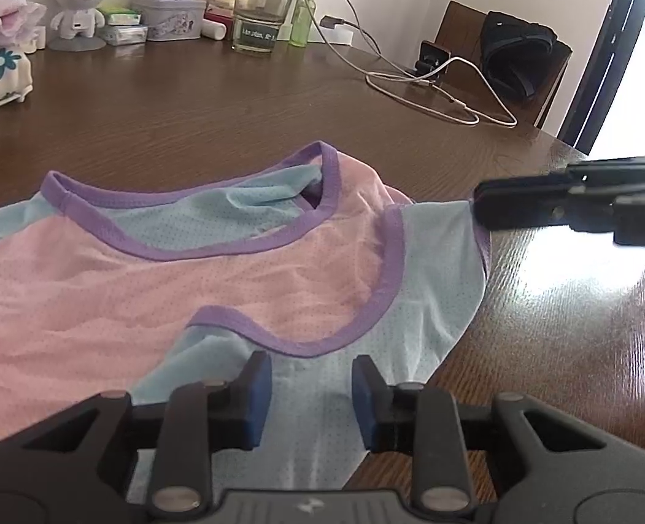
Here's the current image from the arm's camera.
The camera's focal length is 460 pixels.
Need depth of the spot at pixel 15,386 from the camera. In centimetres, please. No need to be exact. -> 13 centimeters
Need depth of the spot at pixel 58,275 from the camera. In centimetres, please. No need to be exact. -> 18 centimeters
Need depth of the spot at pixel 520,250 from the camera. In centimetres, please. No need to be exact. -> 33 centimeters
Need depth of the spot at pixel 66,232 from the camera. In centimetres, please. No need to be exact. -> 20 centimeters
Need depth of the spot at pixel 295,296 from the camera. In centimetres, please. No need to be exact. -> 21 centimeters
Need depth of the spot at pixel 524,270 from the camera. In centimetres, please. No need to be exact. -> 30 centimeters
